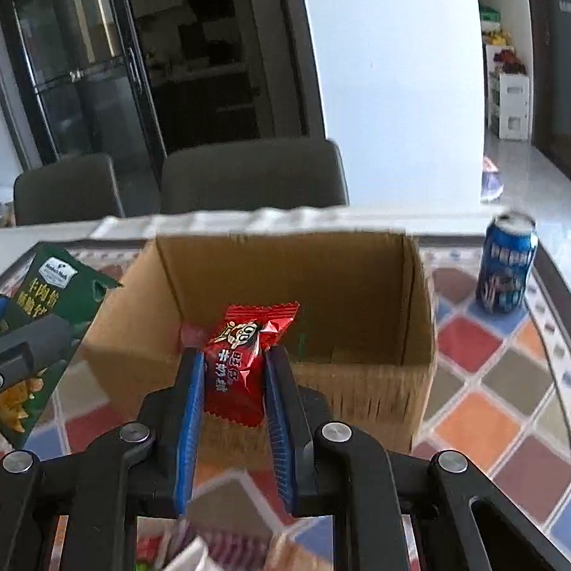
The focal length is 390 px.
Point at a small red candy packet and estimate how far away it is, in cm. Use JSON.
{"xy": [250, 356], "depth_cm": 11.5}
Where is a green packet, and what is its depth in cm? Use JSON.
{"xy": [57, 286], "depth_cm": 14.3}
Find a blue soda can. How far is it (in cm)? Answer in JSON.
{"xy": [506, 267], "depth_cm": 33.2}
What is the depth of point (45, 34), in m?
1.50
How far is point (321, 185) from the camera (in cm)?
68.3
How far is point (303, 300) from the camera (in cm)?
34.6
